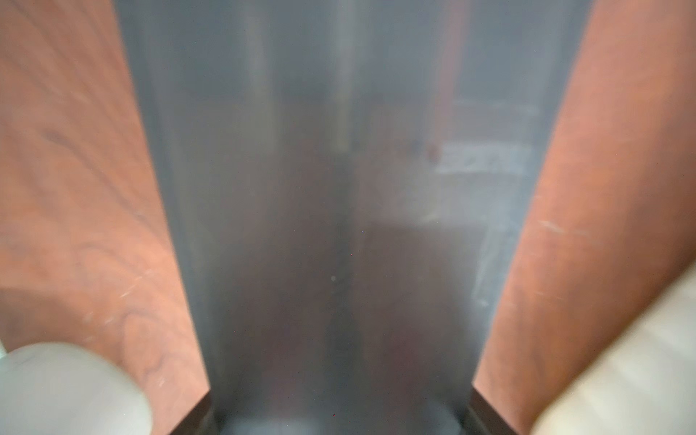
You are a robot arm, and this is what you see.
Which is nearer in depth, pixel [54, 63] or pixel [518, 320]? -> Pixel [54, 63]
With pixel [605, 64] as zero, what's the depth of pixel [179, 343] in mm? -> ~44 mm
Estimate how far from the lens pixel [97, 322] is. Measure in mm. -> ~144 mm
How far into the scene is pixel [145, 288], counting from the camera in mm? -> ~136 mm
